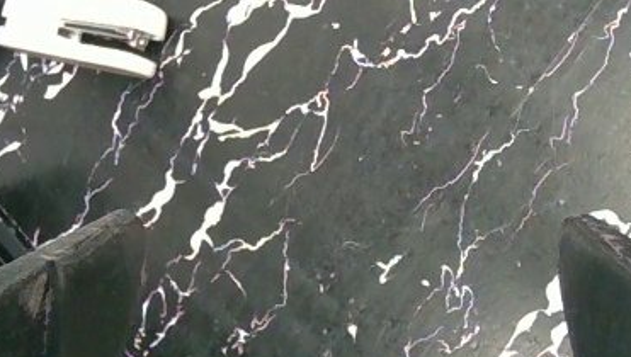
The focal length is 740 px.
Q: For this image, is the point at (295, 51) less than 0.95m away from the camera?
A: yep
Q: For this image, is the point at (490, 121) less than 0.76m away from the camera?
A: yep
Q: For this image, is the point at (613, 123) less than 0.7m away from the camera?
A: yep
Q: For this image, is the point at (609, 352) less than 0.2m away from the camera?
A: yep
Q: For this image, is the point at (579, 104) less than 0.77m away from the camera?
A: yep
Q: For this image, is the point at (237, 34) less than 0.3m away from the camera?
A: nope
